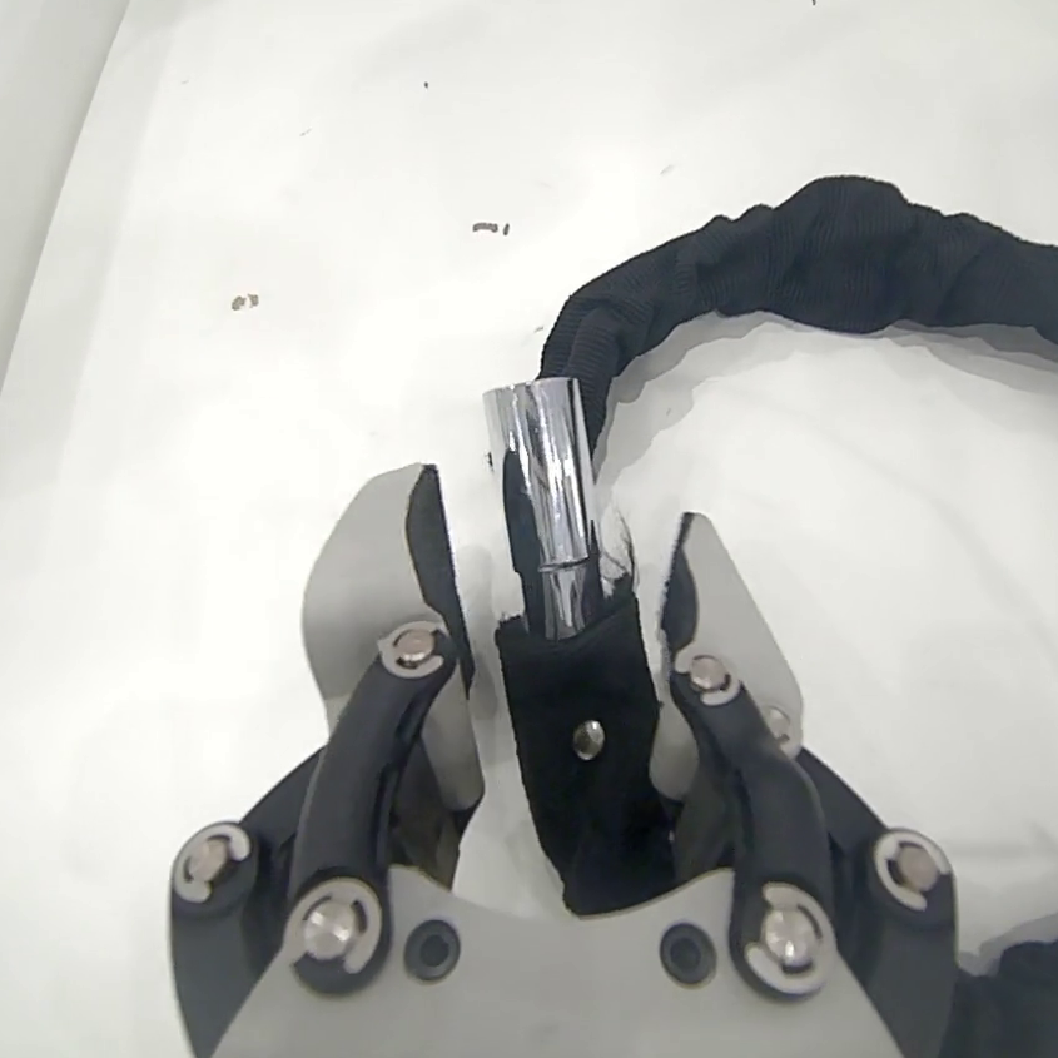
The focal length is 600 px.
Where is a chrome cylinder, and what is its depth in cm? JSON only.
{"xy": [535, 421], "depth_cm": 11.7}
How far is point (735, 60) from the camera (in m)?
0.193
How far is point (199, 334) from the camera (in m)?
0.183
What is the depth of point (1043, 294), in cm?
12.7
